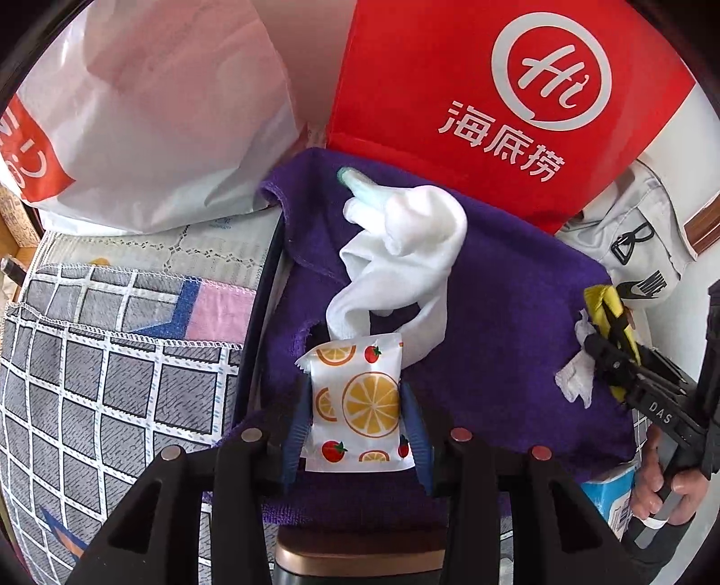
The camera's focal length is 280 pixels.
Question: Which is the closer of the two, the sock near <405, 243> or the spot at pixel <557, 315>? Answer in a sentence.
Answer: Comparing the sock near <405, 243> and the spot at pixel <557, 315>, the smaller distance from the camera belongs to the sock near <405, 243>.

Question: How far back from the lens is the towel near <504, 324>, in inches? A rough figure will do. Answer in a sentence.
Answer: Seen from the camera, the towel near <504, 324> lies at a depth of 7 in.

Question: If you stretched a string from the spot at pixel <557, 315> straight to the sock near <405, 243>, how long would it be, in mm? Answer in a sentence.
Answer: From the spot at pixel <557, 315> to the sock near <405, 243> it is 193 mm.

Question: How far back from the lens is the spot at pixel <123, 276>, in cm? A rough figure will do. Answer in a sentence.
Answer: Relative to the camera, the spot at pixel <123, 276> sits at a depth of 13 cm.

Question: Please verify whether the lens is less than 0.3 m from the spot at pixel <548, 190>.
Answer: Yes.

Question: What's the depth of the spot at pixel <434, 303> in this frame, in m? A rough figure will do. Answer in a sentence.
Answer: The camera sees the spot at pixel <434, 303> at a depth of 0.13 m.

